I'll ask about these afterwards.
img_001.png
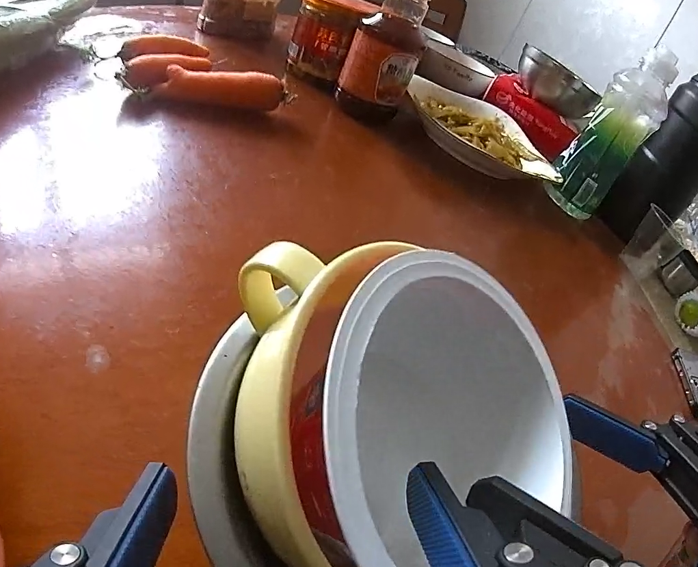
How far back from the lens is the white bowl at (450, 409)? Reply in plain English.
The distance between the lens and the white bowl at (450, 409) is 5.4 in.
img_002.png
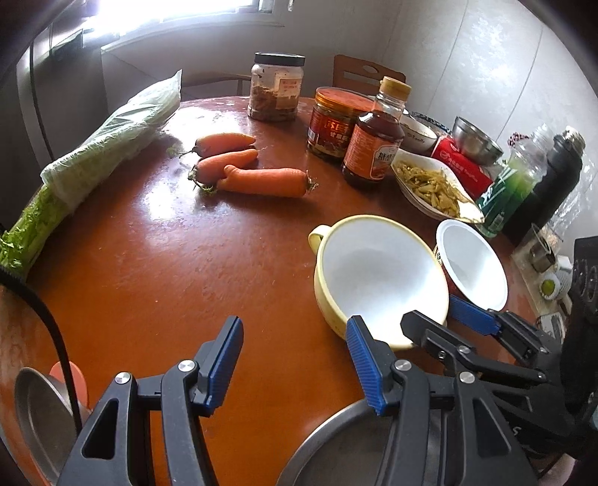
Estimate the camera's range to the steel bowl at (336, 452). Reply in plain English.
The steel bowl at (336, 452) is at a depth of 4.7 in.
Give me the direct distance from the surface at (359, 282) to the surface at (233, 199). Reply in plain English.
As the crow flies, the surface at (359, 282) to the surface at (233, 199) is 6.3 in.
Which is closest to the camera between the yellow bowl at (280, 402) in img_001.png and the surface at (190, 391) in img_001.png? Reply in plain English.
Of the yellow bowl at (280, 402) in img_001.png and the surface at (190, 391) in img_001.png, the lower depth value goes to the yellow bowl at (280, 402) in img_001.png.
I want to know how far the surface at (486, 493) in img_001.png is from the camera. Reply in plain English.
From the lens, the surface at (486, 493) in img_001.png is about 4.4 in away.
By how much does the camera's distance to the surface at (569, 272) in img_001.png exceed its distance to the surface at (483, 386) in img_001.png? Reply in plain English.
The depth of the surface at (569, 272) in img_001.png exceeds that of the surface at (483, 386) in img_001.png by 7.8 in.
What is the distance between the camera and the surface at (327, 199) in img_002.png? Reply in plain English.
The picture puts the surface at (327, 199) in img_002.png at a depth of 10.5 in.
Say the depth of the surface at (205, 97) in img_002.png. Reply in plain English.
The depth of the surface at (205, 97) in img_002.png is 34.1 in.
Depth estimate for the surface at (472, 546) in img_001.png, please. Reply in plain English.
The depth of the surface at (472, 546) in img_001.png is 2.8 in.
